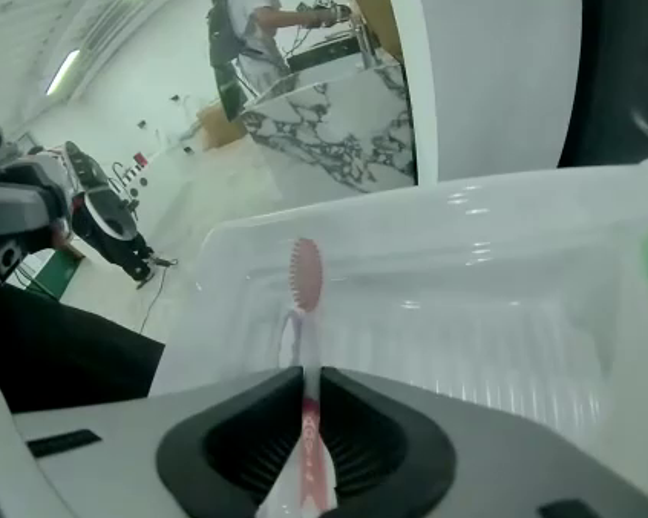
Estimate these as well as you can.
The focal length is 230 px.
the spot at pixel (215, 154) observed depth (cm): 273
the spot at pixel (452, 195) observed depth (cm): 16
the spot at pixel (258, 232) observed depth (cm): 22
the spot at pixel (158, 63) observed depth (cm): 213
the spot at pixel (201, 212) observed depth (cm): 199
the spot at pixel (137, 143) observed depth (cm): 285
